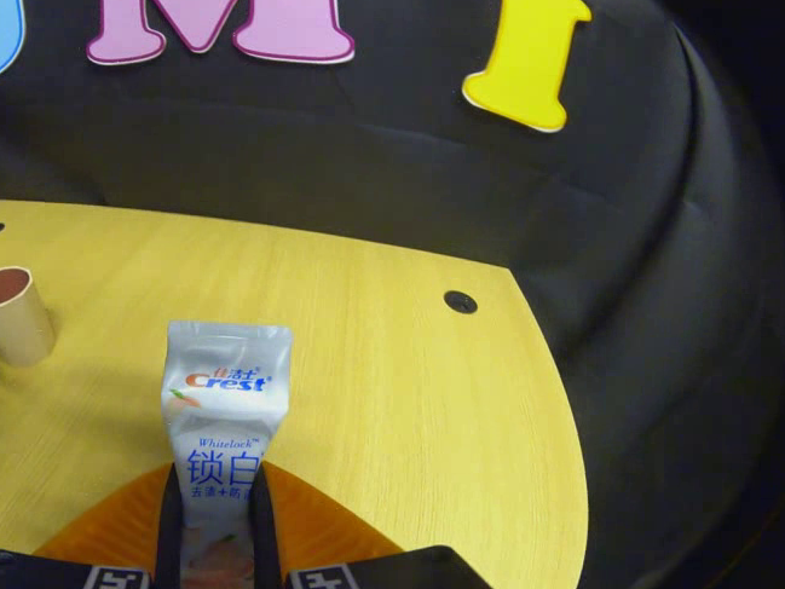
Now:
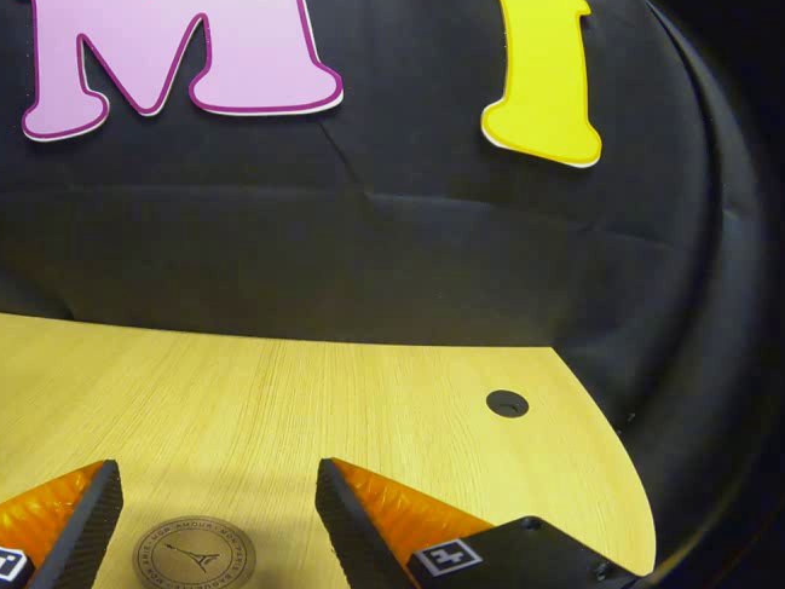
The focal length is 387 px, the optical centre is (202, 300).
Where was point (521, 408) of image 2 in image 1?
[471, 307]
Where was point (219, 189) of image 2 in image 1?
[248, 111]
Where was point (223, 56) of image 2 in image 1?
[262, 15]
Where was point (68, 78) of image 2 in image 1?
[130, 18]
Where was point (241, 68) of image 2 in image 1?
[276, 25]
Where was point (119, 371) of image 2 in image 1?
[153, 250]
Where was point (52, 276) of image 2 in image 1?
[95, 172]
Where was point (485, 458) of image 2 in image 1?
[436, 343]
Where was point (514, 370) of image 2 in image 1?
[471, 277]
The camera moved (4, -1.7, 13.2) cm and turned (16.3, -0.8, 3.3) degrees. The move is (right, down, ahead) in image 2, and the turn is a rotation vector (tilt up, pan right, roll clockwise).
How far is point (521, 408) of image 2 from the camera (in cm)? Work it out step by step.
Match in image 1: (471, 307)
Lens distortion: too large to triangulate
Depth ≈ 31.4 cm
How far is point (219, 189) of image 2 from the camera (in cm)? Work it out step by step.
Match in image 1: (248, 111)
Lens distortion: too large to triangulate
Depth ≈ 41.3 cm
